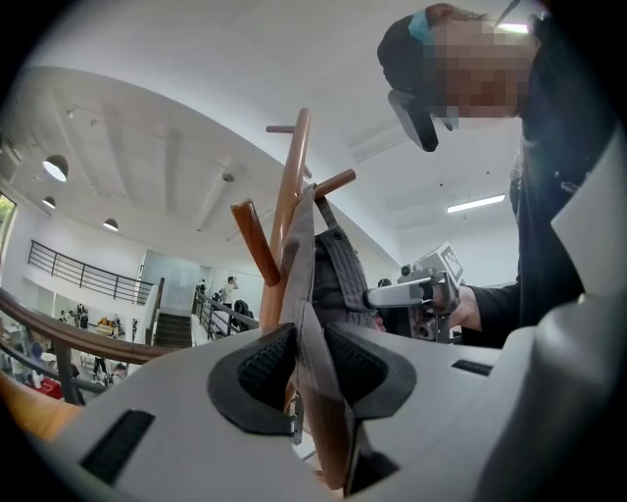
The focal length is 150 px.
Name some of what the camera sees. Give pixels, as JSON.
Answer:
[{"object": "wooden coat stand", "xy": [290, 196]}]

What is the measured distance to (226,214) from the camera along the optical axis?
2.752 m

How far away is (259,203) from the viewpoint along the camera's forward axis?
7.436 feet

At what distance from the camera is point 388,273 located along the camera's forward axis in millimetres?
4171
